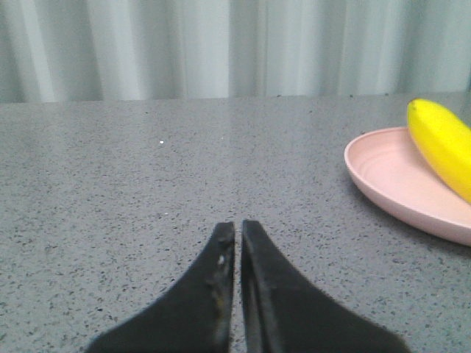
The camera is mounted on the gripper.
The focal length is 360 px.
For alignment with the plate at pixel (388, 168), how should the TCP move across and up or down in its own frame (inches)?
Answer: right 6 inches; down 2 inches
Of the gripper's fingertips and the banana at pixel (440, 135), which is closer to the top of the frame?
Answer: the banana at pixel (440, 135)
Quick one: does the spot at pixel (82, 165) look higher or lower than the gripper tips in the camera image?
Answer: higher
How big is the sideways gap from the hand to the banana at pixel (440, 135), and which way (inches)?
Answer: right 7 inches
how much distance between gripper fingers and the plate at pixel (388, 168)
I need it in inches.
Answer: about 11 inches
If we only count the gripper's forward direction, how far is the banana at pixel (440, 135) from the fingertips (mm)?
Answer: about 201 millimeters
